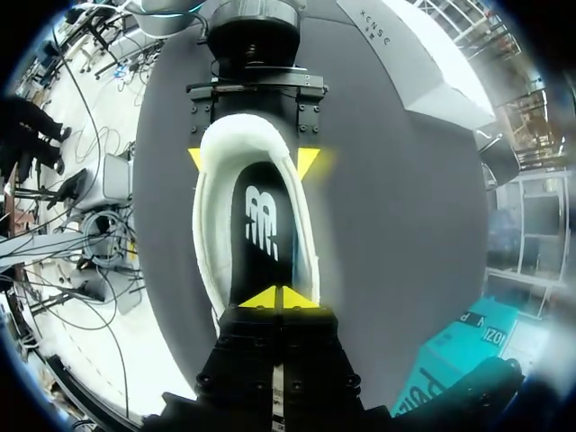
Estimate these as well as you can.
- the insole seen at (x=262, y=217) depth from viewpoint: 15.1 centimeters.
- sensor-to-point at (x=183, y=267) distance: 19.2 centimeters.
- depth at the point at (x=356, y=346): 21.6 centimeters.
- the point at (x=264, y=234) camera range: 15.1 centimeters.
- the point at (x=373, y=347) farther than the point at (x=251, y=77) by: 8.6 centimeters.
